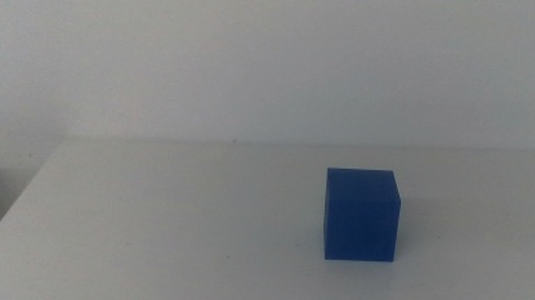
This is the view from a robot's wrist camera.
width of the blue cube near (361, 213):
5 cm
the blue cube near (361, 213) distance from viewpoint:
44 cm
